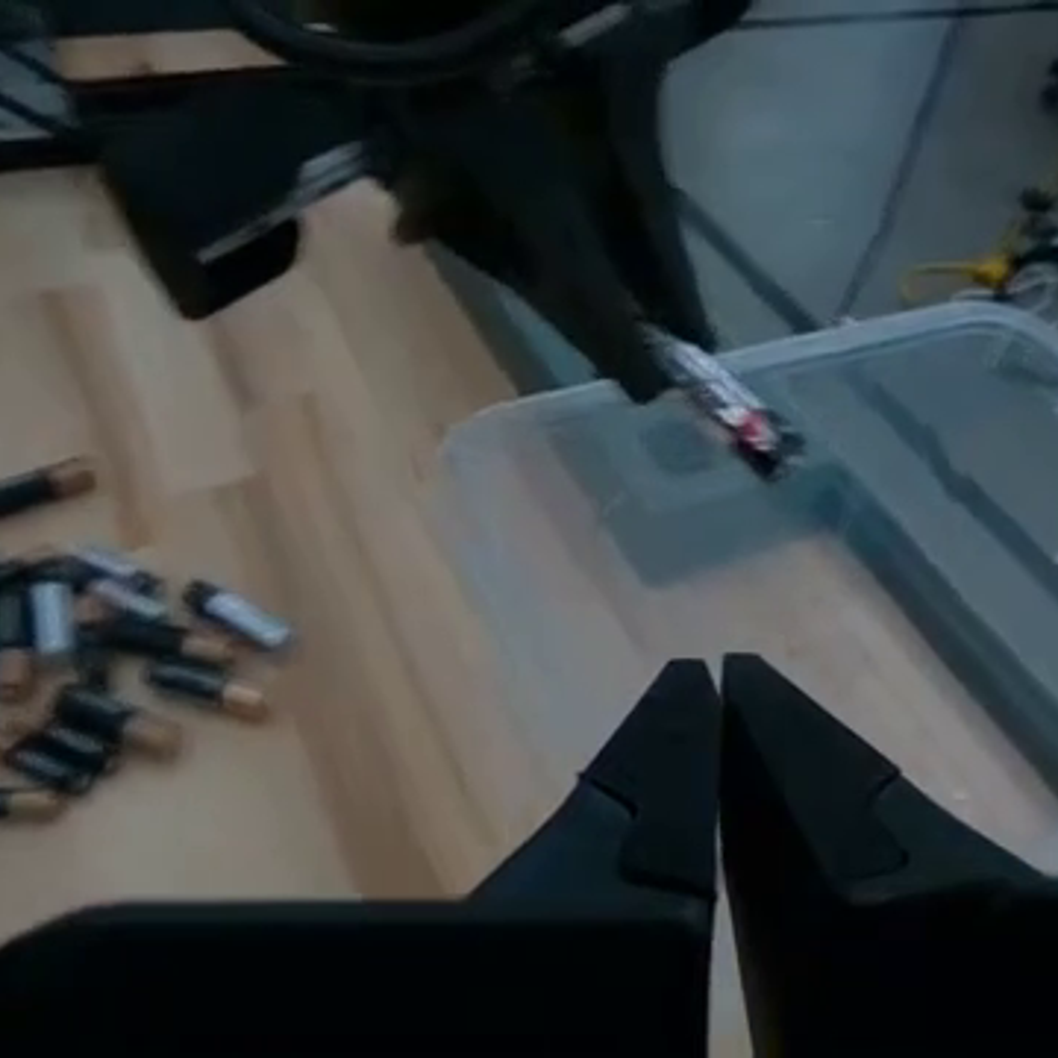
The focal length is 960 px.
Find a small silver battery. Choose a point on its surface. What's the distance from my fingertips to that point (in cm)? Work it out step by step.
Where the fingertips would meet: pixel (697, 696), depth ~ 10.9 cm
Small silver battery: pixel (216, 603), depth ~ 39.0 cm
Forward = object depth - fingertip depth = 39.0 - 10.9 = 28.1 cm
Right of the fingertips ~ -17.0 cm
Down from the fingertips ~ 1.0 cm
Straight-line distance = sqrt(forward**2 + right**2 + down**2) = sqrt(28.1**2 + (-17.0)**2 + 1.0**2) = 32.9 cm
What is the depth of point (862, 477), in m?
0.424
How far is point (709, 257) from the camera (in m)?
2.171
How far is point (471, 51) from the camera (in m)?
0.206
